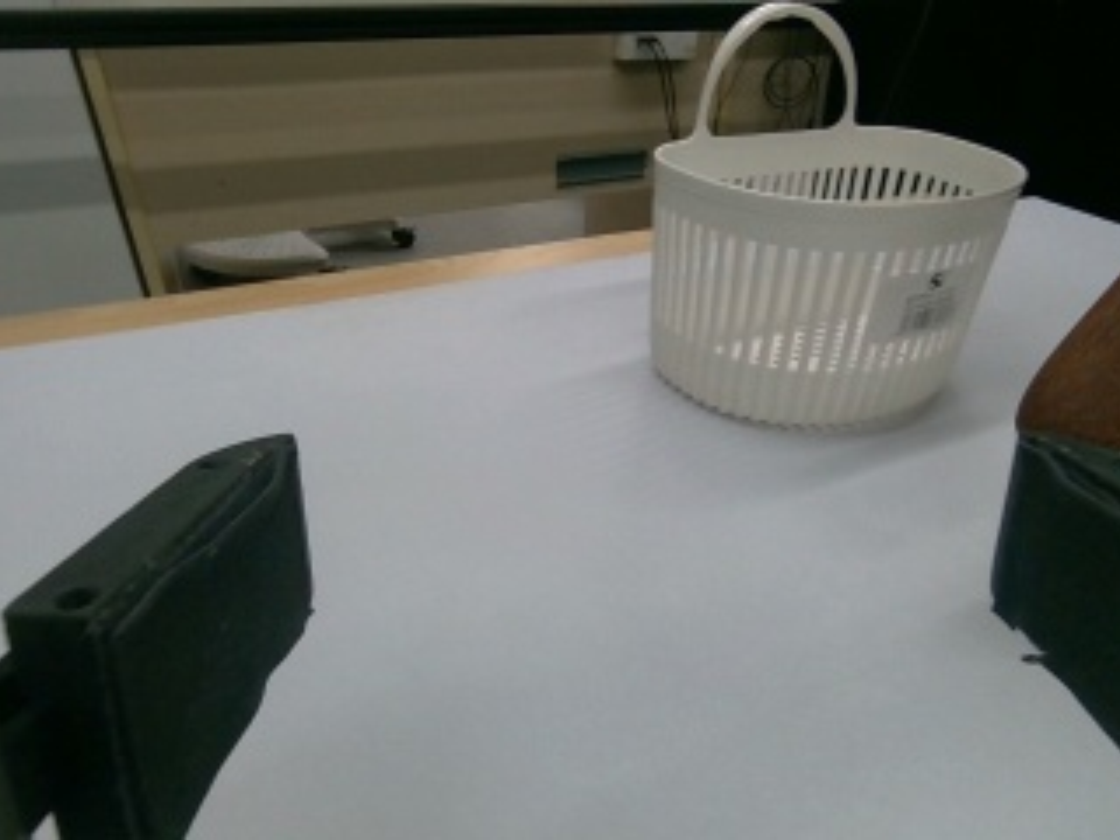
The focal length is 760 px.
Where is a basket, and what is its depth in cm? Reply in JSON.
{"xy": [827, 225], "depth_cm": 27.2}
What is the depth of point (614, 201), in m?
1.658
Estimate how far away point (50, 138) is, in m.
1.140
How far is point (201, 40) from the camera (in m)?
0.931
